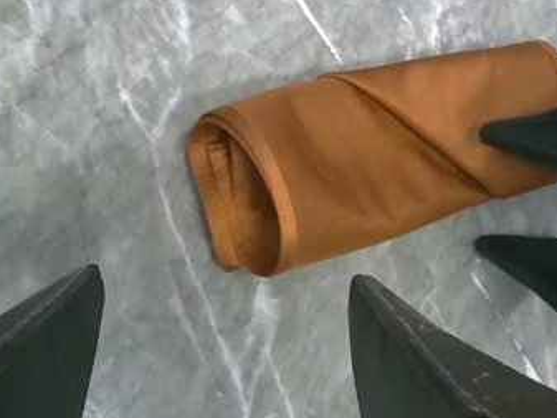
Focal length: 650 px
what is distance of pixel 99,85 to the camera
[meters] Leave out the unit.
0.285
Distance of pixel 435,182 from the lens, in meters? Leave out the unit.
0.338
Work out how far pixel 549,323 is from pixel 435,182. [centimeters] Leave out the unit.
13.4
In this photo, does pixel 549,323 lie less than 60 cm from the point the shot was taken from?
Yes
